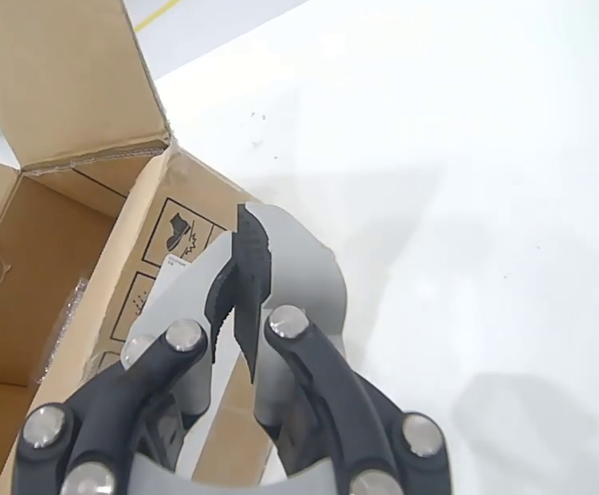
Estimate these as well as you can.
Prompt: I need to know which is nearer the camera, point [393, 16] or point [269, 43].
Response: point [393, 16]

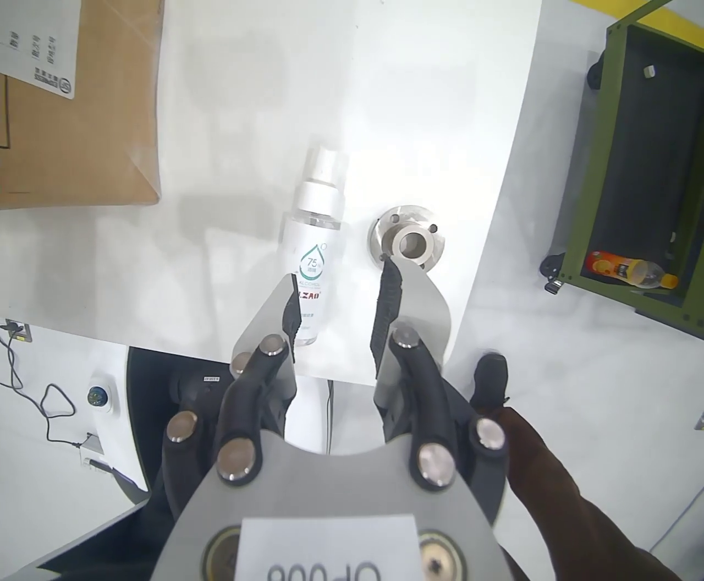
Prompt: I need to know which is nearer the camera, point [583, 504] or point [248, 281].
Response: point [248, 281]

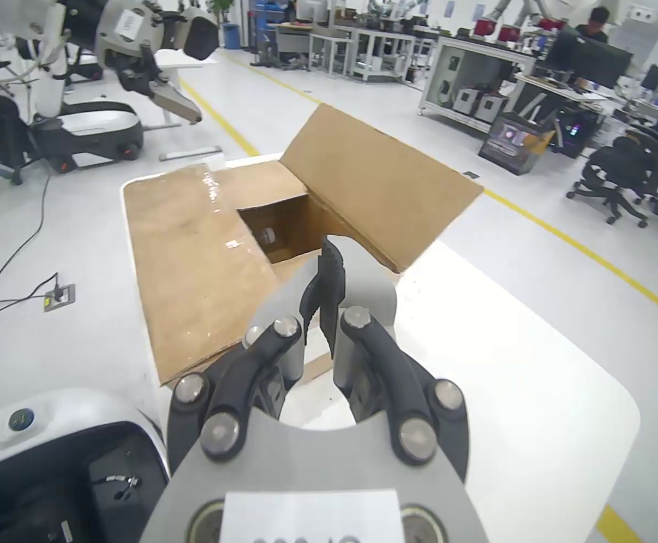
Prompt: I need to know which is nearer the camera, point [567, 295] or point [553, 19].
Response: point [567, 295]

